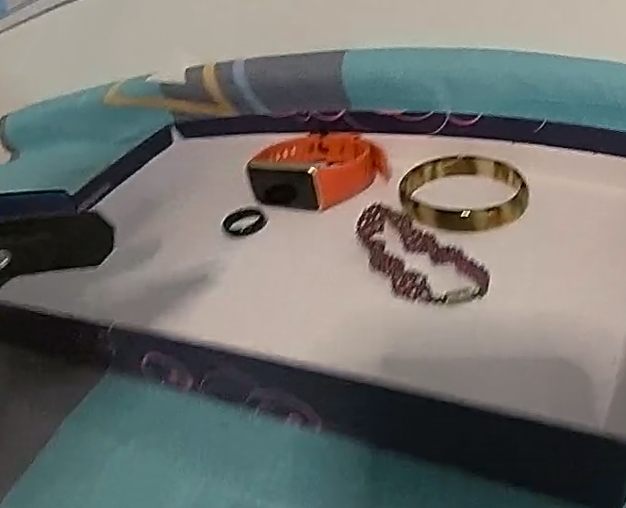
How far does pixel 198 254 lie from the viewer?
0.928 feet

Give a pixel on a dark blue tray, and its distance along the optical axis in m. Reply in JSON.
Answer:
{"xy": [355, 410], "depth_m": 0.159}

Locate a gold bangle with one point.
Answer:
[465, 192]

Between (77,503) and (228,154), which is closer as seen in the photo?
(77,503)

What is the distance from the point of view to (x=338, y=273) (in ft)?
0.796

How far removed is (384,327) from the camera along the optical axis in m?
0.209

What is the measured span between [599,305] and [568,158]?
0.099 metres

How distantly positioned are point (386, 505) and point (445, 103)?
10.85 inches

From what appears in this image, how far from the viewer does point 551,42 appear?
32.2cm

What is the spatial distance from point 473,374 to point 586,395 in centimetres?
3.8

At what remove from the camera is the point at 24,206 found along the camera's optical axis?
0.674ft

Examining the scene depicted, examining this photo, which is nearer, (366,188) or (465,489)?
(465,489)

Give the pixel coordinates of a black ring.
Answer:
[240,223]

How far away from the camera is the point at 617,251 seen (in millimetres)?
222

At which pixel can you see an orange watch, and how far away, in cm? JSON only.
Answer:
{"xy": [317, 170], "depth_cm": 27.7}

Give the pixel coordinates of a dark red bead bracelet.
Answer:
(417, 254)

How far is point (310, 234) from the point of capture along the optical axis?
10.72 inches

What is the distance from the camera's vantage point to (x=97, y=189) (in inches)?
13.20

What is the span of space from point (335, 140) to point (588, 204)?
0.140m

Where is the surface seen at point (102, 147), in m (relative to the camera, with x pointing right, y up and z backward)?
(-0.195, 0.110, -0.525)

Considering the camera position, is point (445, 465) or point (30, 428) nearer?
point (445, 465)

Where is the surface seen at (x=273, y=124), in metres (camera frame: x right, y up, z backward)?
(-0.022, 0.080, -0.348)
